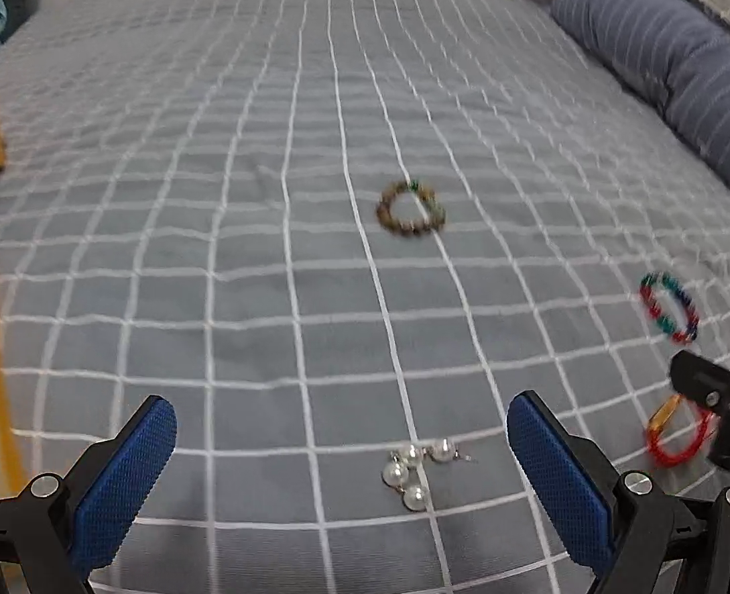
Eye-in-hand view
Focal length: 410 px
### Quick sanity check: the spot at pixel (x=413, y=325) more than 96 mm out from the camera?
Yes.

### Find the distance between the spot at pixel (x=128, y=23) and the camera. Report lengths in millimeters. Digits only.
632

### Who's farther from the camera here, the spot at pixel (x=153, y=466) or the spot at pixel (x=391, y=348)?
spot at pixel (x=391, y=348)

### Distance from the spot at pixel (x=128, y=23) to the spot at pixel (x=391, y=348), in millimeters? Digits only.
903

